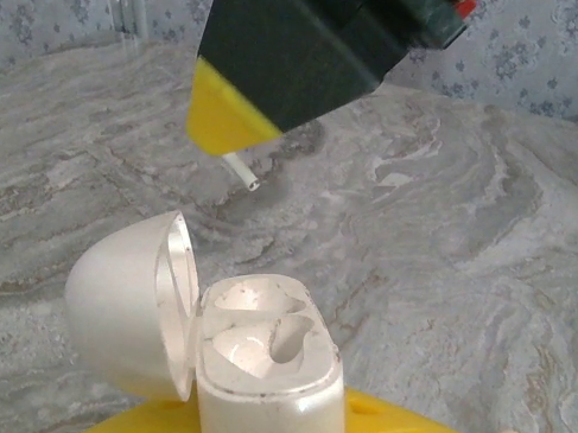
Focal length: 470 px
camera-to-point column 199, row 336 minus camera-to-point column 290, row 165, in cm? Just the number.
-37.0
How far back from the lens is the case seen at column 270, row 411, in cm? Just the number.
5.4
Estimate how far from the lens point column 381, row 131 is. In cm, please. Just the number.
50.8
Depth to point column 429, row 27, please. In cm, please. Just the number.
13.4
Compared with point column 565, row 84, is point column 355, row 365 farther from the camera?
No
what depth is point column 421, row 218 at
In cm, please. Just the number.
38.7
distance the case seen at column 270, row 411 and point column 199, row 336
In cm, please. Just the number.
1.8
